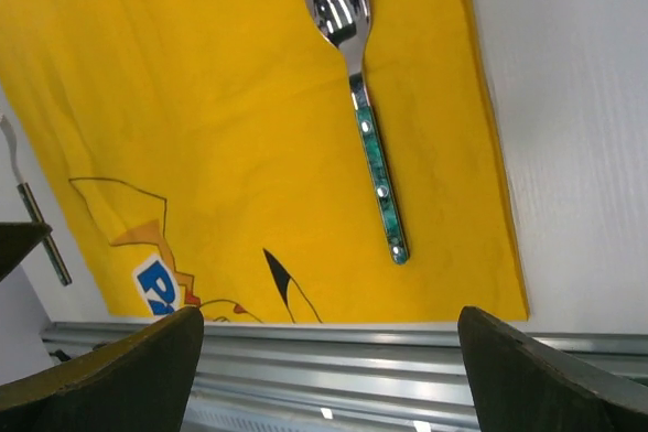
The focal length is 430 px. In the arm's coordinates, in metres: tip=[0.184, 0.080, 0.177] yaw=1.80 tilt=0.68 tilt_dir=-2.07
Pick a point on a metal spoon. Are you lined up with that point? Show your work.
Metal spoon: at (338, 4)
Where the gripper would land, going straight down: (464, 189)
Offset right in the picture ~ -0.083 m
Offset up in the picture ~ 0.105 m
Picture right, in the arm's axes = (cos(yaw), sin(yaw)) = (cos(1.80), sin(1.80)) = (-0.227, 0.974)
Picture up, in the arm's axes = (-sin(yaw), cos(yaw)) = (-0.974, -0.227)
Move = offset right * picture right + offset up * picture up = -0.083 * (-0.227, 0.974) + 0.105 * (-0.974, -0.227) = (-0.083, -0.105) m
Goal = tip + move = (0.184, 0.080) + (-0.083, -0.105) = (0.101, -0.025) m
Distance to move = sqrt((-0.083)**2 + (-0.105)**2) = 0.134 m
Lined up (within 0.02 m)? 0.134 >= 0.02, so no
